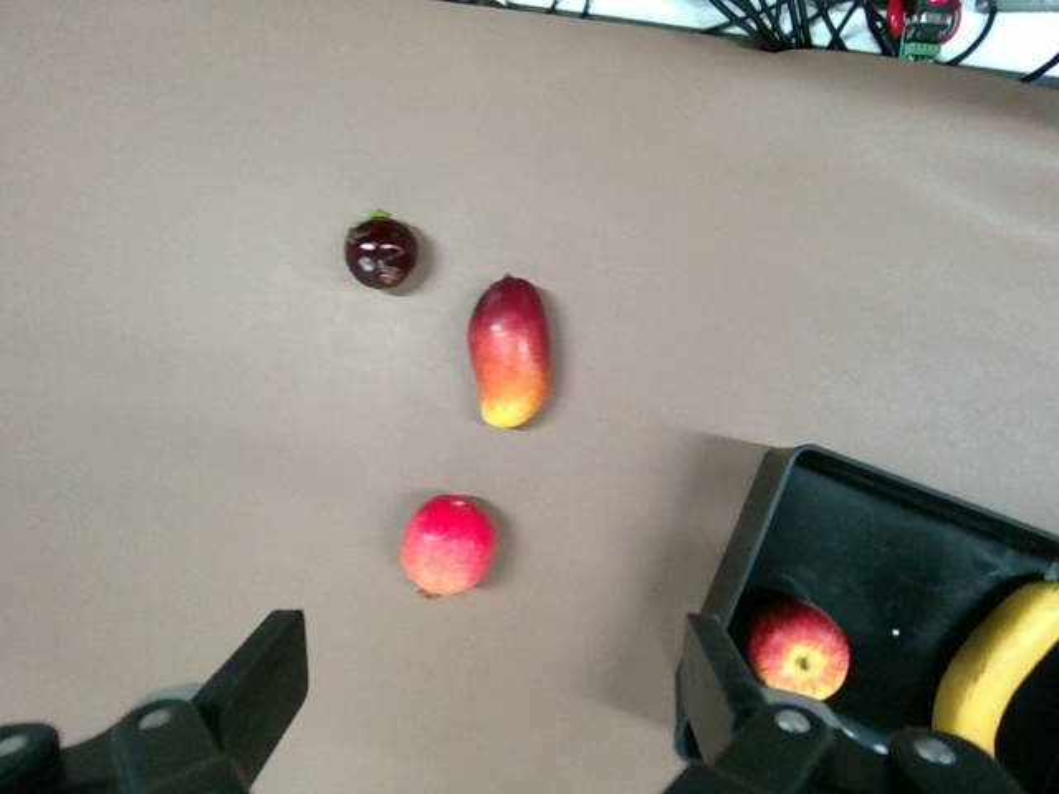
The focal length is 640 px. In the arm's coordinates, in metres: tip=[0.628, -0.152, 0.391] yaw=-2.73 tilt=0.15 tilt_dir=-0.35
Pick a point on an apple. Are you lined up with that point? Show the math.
Apple: at (796, 649)
Spot straight below the gripper: (574, 482)
Gap right in the picture ≈ 0.163 m
Gap up in the picture ≈ -0.116 m
Picture right, in the arm's axes = (cos(yaw), sin(yaw)) = (cos(-2.73), sin(-2.73)) = (-0.916, -0.400)
Picture up, in the arm's axes = (-sin(yaw), cos(yaw)) = (0.400, -0.916)
Move = gap right × picture right + gap up × picture up = 0.163 × (-0.916, -0.400) + (-0.116) × (0.400, -0.916) = (-0.196, 0.041) m
Goal = tip + move = (0.628, -0.152) + (-0.196, 0.041) = (0.432, -0.111) m
Length of the move = √((-0.196)² + 0.041²) = 0.200 m
Lined up (within 0.02 m)? 0.200 ≥ 0.02, so no
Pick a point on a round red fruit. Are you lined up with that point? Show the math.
Round red fruit: at (447, 546)
Spot straight below the gripper: (574, 482)
Gap right in the picture ≈ -0.096 m
Gap up in the picture ≈ -0.043 m
Picture right, in the arm's axes = (cos(yaw), sin(yaw)) = (cos(-2.73), sin(-2.73)) = (-0.916, -0.400)
Picture up, in the arm's axes = (-sin(yaw), cos(yaw)) = (0.400, -0.916)
Move = gap right × picture right + gap up × picture up = -0.096 × (-0.916, -0.400) + (-0.043) × (0.400, -0.916) = (0.071, 0.078) m
Goal = tip + move = (0.628, -0.152) + (0.071, 0.078) = (0.699, -0.074) m
Length of the move = √(0.071² + 0.078²) = 0.105 m
Lined up (within 0.02 m)? 0.105 ≥ 0.02, so no
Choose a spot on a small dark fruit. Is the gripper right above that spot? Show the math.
Small dark fruit: at (381, 243)
Spot straight below the gripper: (574, 482)
Gap right in the picture ≈ -0.151 m
Gap up in the picture ≈ 0.200 m
Picture right, in the arm's axes = (cos(yaw), sin(yaw)) = (cos(-2.73), sin(-2.73)) = (-0.916, -0.400)
Picture up, in the arm's axes = (-sin(yaw), cos(yaw)) = (0.400, -0.916)
Move = gap right × picture right + gap up × picture up = -0.151 × (-0.916, -0.400) + 0.200 × (0.400, -0.916) = (0.218, -0.123) m
Goal = tip + move = (0.628, -0.152) + (0.218, -0.123) = (0.846, -0.275) m
Length of the move = √(0.218² + (-0.123)²) = 0.250 m
Lined up (within 0.02 m)? 0.250 ≥ 0.02, so no
